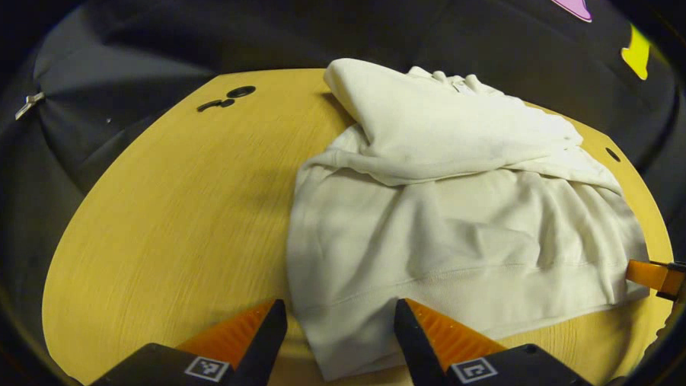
[request] Could you check if the bench at (177, 215) is closer to the camera than 0.3 meters? Answer yes or no.
[reply] Yes
[request] Calculate the distance from the bench at (177, 215) to the garment at (451, 231).
[reply] 0.244 meters
[request] Please tell me the depth of the sleeves at (435, 132) as seen from the camera.
[reply] 0.256 meters
[request] The garment at (451, 231) is less than 0.08 meters from camera, true? Answer yes or no.
[reply] No
[request] Point (371, 348) vs point (373, 118), which is nearer the lens?
[reply] Point (371, 348)
[request] What distance separates point (186, 326) from the camera?
[reply] 0.124 meters
[request] Work out how far point (432, 88) is from the camera's viewpoint.
[reply] 0.311 meters
